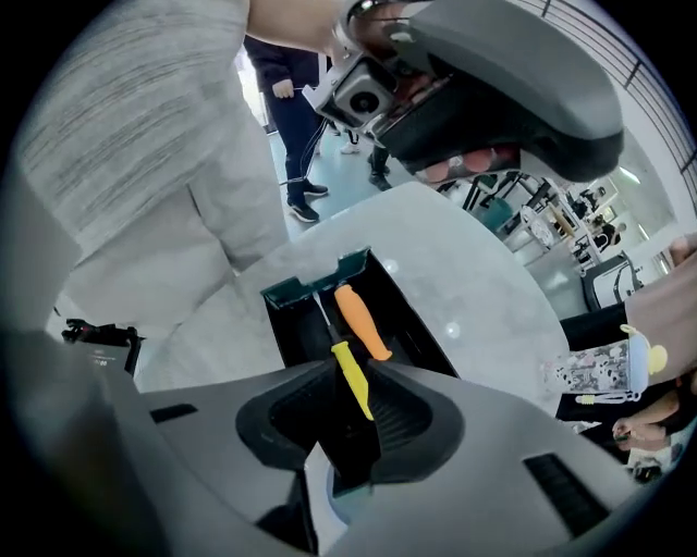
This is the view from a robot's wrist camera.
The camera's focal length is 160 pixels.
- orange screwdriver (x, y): 361,322
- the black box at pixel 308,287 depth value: 19.0cm
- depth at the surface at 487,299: 26.0cm
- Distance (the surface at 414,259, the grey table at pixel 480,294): 14.9cm
